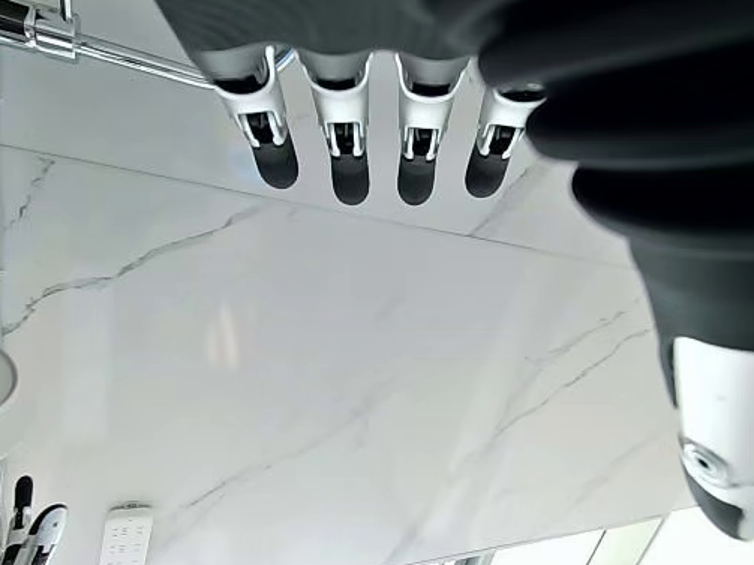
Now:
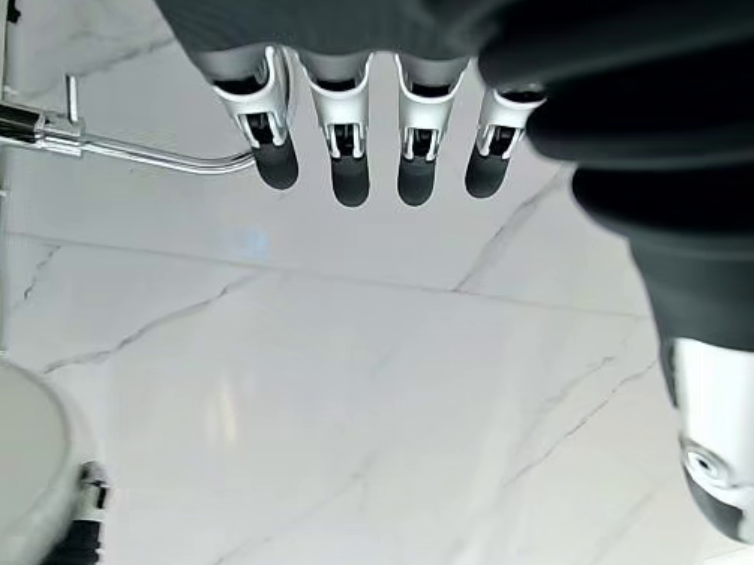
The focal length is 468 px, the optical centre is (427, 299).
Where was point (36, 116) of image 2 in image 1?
[26, 9]
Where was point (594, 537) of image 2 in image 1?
[579, 481]
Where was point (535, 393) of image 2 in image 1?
[539, 345]
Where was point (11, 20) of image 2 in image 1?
out of view
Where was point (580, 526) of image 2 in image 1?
[567, 471]
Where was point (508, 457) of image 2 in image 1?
[506, 405]
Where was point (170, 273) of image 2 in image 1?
[173, 198]
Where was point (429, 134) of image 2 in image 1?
on the gripper
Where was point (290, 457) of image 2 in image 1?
[292, 393]
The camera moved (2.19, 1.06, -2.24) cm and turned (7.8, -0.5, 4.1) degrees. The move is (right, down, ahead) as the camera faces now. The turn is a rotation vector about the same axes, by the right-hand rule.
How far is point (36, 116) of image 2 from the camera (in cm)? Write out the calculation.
In image 1: (26, 9)
Lens distortion: small
Without the rotation = (26, 9) rotated by (-7.8, 0.5, -4.1) degrees = (43, 119)
Shift in x = 43 - 36 = 7 px, too small to triangulate
Depth by eye ≈ 38.9 cm
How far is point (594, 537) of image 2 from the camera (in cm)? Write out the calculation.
In image 1: (579, 481)
Lens distortion: small
Without the rotation = (579, 481) rotated by (-7.8, 0.5, -4.1) degrees = (609, 547)
Shift in x = 609 - 594 = 15 px
Pixels from centre = 609 - 427 = 182 px
Depth = (focal length * move right - pixels from centre * move ahead) / shift = (468 * 2.19 - 182 * (-2.24)) / 15 = (1024.92 - (-407.68)) / 15 = 1432.6 / 15 = 95.5 cm
